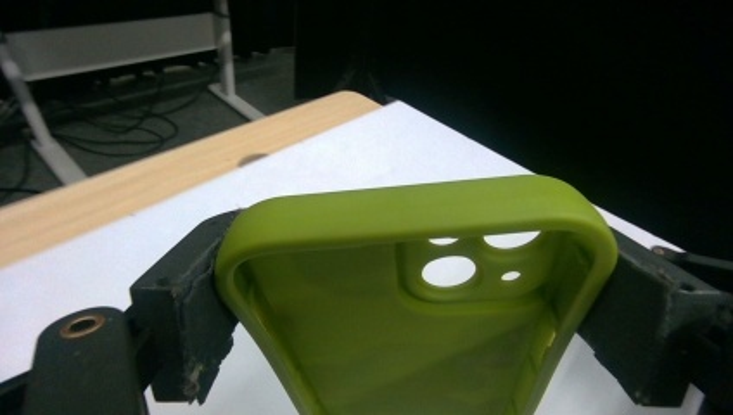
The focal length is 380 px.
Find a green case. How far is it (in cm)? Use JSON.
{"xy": [386, 341], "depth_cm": 9.3}
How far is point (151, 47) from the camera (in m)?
1.45
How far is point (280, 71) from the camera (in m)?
2.09
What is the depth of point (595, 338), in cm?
7.9
